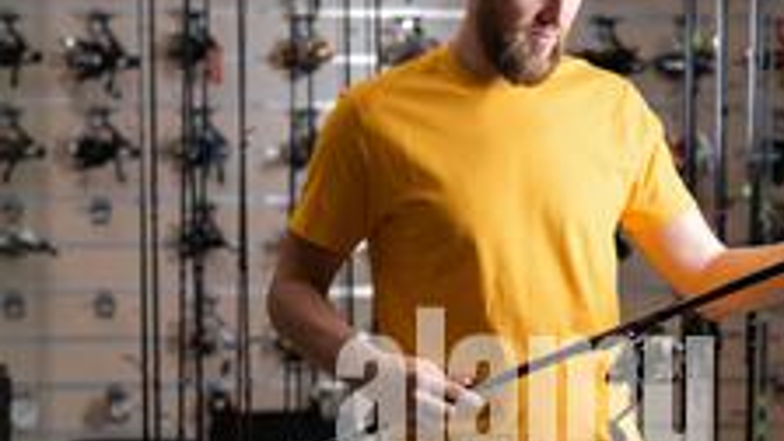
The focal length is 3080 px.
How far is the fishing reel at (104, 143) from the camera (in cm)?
607.6
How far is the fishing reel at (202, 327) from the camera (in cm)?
610.9
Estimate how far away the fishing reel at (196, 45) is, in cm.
605.5
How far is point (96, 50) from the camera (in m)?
6.090
